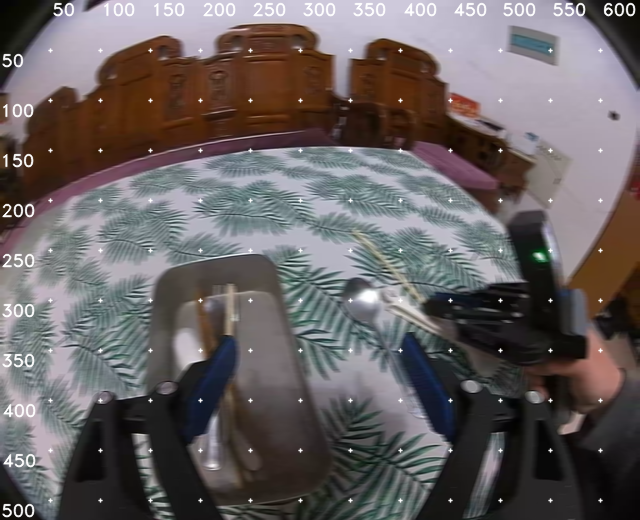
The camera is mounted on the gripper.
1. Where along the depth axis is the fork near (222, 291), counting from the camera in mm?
249 millimeters.
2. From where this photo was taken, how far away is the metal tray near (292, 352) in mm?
223 millimeters.
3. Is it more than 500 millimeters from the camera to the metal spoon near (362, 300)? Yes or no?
No.
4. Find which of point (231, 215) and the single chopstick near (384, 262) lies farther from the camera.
Point (231, 215).
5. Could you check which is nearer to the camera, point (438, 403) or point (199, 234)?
Point (438, 403).
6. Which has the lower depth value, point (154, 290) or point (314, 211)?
Point (154, 290).
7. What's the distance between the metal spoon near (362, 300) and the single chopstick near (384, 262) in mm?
85 millimeters.
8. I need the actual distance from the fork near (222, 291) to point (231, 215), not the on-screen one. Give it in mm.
171 millimeters.
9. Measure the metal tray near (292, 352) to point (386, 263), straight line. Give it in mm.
170 millimeters.
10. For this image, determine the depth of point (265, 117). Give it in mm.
1047 millimeters.
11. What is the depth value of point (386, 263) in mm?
316 millimeters.
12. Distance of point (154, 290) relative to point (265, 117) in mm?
1179 millimeters.
